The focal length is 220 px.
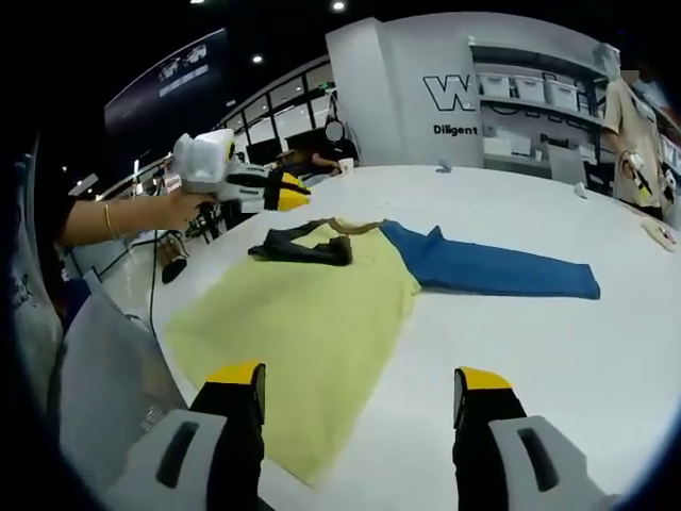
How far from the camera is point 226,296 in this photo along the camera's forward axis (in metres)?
0.352

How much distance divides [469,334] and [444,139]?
2658mm

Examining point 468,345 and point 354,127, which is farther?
point 354,127

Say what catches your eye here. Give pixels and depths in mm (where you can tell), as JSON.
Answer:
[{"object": "matt blue cloth garment", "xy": [500, 272], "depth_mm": 274}, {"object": "matt pale-yellow sheet template", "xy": [309, 325], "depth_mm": 266}, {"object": "smooth white table", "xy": [554, 373]}]

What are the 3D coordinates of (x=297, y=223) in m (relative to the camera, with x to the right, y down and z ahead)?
(-0.149, -0.118, 0.590)

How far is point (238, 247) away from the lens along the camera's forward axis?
541 mm

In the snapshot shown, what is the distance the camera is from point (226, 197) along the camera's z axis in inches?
10.33

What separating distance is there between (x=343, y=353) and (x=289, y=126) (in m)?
4.383

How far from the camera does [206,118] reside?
3.654 metres

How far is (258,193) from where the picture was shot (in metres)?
0.281

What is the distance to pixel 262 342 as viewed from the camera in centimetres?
25.4

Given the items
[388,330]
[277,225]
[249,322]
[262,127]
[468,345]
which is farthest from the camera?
[262,127]

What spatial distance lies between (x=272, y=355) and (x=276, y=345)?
0.56 inches

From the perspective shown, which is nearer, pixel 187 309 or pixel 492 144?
pixel 187 309

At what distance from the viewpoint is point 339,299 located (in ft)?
0.968

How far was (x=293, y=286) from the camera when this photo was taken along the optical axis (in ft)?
1.111

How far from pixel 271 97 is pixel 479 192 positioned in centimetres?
454.7

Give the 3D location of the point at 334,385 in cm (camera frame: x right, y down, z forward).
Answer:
(-1.7, 11.4, 19.4)
